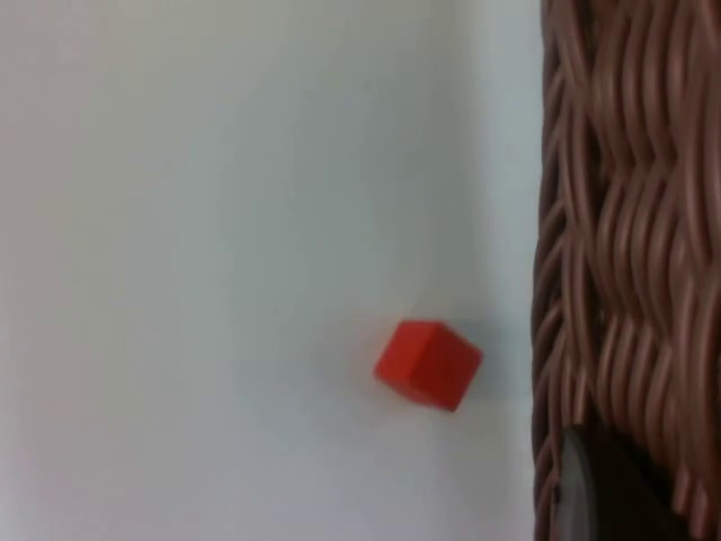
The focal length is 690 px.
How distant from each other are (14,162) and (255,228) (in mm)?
94

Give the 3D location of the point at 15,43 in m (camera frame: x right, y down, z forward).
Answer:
(-0.130, -0.089, 0.259)

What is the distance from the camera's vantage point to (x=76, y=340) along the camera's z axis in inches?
10.32

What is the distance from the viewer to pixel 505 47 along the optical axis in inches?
14.52

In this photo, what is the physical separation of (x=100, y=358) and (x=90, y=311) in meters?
0.018

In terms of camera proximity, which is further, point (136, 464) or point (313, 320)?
point (313, 320)

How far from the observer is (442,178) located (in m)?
0.346

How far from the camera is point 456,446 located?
341 millimetres

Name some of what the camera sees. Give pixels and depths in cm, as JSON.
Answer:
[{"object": "small red cube", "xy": [428, 364], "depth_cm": 30.4}]

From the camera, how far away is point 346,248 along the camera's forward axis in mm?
319

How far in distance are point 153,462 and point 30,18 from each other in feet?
0.577

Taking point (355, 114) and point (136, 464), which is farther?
point (355, 114)

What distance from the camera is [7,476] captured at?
24.9 cm

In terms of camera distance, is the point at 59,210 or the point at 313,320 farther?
the point at 313,320

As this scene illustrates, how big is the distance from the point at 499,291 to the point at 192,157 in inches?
6.63

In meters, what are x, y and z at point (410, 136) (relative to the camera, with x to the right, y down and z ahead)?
(0.023, -0.072, 0.339)

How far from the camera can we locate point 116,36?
0.908 feet

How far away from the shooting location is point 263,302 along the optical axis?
0.298m
